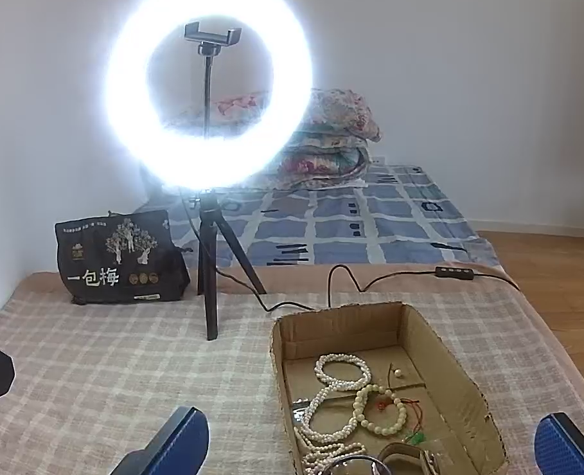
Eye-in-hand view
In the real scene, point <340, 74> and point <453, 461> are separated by 158.4 cm, point to point.
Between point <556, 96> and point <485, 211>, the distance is 67.8 cm.
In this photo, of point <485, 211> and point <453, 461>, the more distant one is point <485, 211>.
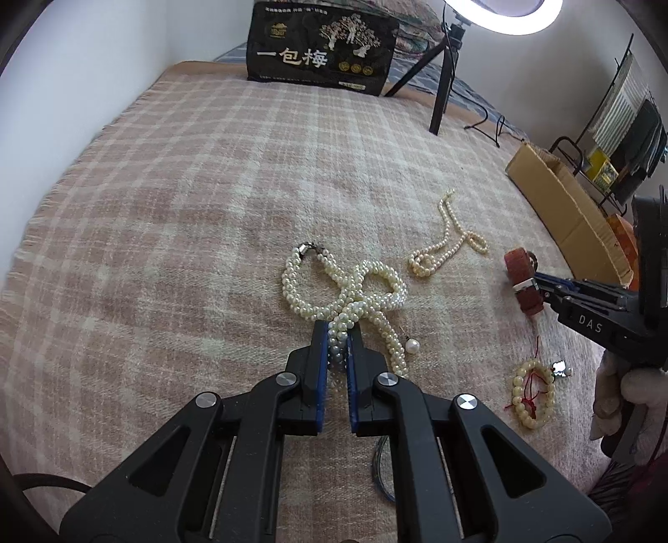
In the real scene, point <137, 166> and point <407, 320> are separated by 26.4 cm, point to point.
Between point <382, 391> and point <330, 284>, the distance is 9.1 cm.
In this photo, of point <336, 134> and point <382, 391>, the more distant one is point <336, 134>.
